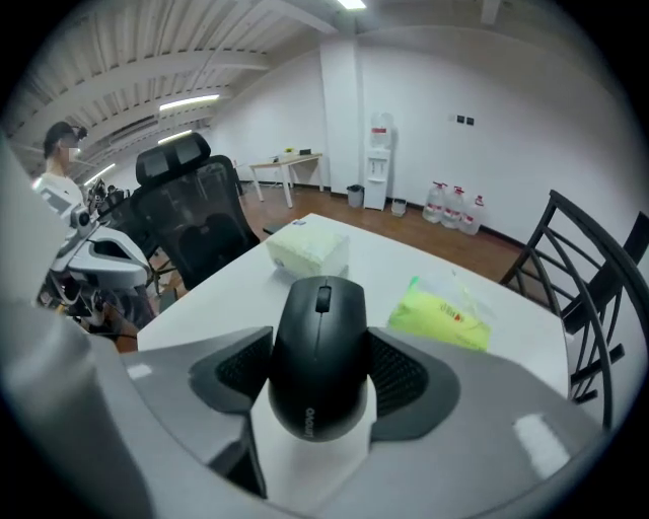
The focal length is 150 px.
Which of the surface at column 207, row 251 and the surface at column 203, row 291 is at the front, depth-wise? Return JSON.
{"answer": "surface at column 203, row 291"}
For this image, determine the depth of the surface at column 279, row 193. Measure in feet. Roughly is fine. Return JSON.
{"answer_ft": 10}
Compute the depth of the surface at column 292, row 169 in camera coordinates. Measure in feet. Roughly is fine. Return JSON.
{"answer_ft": 9}
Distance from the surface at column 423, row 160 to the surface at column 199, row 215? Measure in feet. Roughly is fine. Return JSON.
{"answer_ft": 7}
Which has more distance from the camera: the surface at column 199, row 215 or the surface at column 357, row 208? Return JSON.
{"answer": "surface at column 357, row 208"}
